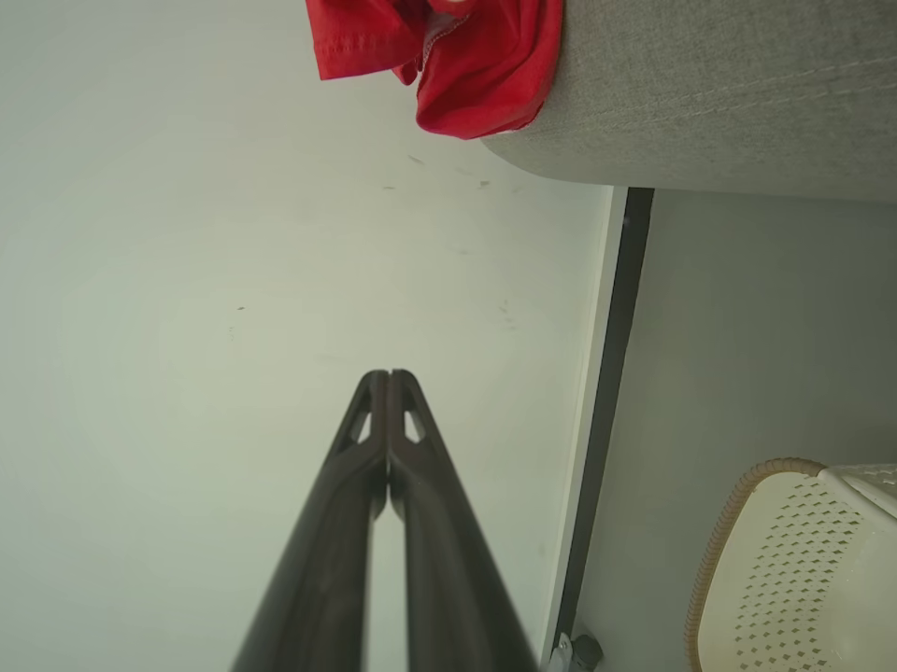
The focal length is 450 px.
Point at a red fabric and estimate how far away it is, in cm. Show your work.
Location: (487, 68)
Edge pixels: (319, 69), (554, 69)
Size in the image = 554 - 319 = 235 px
Physical size ~ 12.3 cm
Depth = focal length * physical size / size in the image = 450 * 12.3 / 235 = 23.6 cm
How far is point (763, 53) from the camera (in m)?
0.140
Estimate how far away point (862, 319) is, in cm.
38.9
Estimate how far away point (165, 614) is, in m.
0.842
